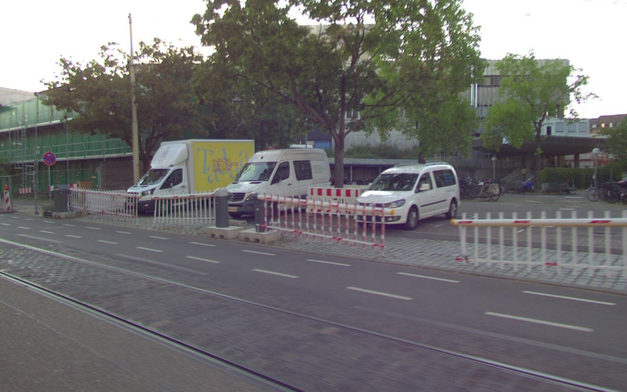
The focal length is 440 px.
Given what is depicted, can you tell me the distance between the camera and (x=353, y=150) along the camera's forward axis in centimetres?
5521

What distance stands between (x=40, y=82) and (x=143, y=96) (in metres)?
5.74

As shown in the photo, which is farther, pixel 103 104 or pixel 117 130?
pixel 117 130

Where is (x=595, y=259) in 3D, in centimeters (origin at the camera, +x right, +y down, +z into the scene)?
(536, 116, 886)

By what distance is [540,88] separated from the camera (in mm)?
38282

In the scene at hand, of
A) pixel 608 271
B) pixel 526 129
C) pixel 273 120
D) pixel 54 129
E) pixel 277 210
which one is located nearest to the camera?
pixel 608 271

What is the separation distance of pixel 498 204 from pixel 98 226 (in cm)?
1773

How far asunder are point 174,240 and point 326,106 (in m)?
8.10

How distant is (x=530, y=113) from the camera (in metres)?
35.1

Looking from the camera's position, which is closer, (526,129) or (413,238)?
(413,238)

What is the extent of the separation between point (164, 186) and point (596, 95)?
108ft

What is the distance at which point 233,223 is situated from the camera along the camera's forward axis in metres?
12.8

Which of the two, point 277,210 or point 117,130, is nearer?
point 277,210

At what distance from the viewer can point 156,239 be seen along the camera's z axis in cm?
1231

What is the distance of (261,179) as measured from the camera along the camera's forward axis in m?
16.3

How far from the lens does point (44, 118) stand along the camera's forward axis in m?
36.6

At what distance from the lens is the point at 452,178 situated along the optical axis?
50.1 ft

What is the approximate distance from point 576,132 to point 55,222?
51.0 m

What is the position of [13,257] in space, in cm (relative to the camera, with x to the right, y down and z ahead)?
(-611, 123, 878)

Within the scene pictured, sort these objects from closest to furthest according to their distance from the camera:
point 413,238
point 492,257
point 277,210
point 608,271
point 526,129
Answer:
point 608,271
point 492,257
point 277,210
point 413,238
point 526,129

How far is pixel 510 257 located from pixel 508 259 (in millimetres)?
202

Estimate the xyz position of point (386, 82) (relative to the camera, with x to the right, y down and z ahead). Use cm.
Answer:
(255, -385, 1554)

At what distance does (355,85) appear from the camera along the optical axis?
567 inches
